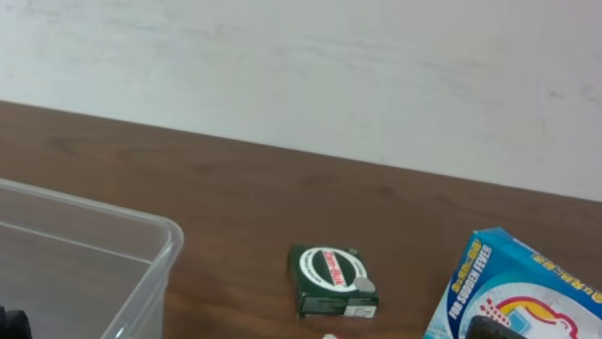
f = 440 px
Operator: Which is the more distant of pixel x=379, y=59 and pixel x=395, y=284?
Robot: Pixel x=379, y=59.
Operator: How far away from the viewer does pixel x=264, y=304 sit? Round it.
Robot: About 0.34 m.
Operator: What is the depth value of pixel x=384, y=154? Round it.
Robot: About 0.61 m.
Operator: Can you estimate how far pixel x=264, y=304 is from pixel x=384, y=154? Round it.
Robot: About 0.33 m.
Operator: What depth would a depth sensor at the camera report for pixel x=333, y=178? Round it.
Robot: About 0.56 m.
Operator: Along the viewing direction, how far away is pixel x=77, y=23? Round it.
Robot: About 0.57 m.
